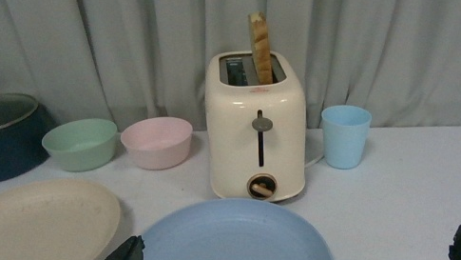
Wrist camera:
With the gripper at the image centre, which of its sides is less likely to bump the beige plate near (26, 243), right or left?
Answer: Right.
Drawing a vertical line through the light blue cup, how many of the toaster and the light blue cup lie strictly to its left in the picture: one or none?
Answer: One.
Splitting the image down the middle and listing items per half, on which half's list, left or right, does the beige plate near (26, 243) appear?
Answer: Left.
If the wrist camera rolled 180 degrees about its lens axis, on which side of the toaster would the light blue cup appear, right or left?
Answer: Left.
